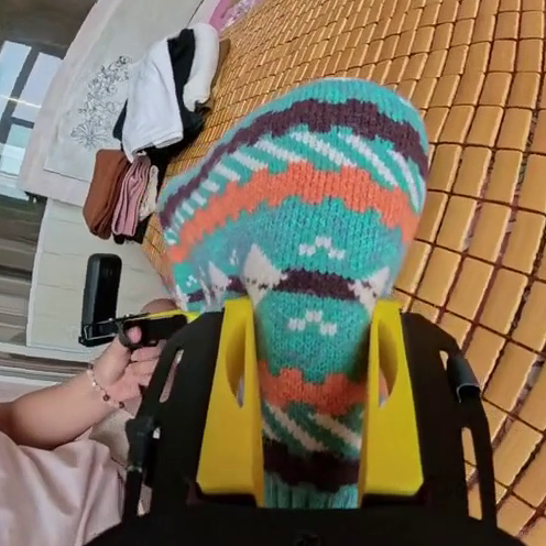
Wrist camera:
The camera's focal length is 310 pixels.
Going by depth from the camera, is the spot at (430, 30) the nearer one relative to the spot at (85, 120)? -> yes
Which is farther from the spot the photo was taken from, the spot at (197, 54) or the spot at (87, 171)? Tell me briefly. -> Farther: the spot at (87, 171)
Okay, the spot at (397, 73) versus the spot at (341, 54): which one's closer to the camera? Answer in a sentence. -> The spot at (397, 73) sits closer.
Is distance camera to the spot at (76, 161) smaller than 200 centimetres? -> yes
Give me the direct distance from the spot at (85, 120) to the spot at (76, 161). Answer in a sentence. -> It's about 18.6 centimetres.
